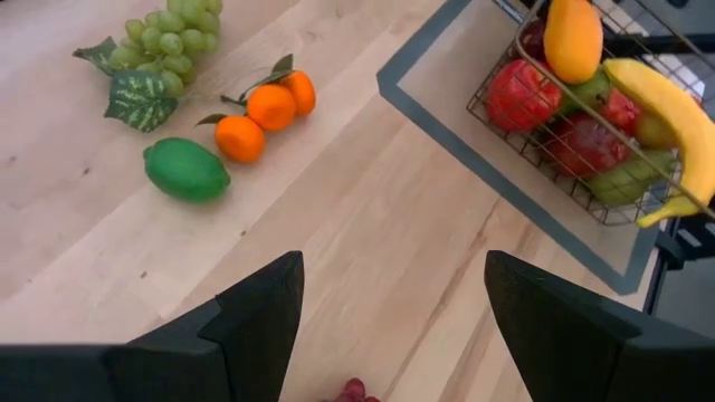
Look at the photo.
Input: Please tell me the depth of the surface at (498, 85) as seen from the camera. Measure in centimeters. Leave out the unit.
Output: 41.7
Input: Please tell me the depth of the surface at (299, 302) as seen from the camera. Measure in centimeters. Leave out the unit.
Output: 10.1
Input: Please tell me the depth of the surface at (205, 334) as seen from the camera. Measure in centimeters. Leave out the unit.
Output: 6.0
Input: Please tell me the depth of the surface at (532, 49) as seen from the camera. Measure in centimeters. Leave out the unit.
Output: 43.6
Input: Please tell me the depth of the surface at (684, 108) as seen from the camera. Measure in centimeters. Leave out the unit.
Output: 35.8
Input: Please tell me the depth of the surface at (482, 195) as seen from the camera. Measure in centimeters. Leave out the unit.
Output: 41.9
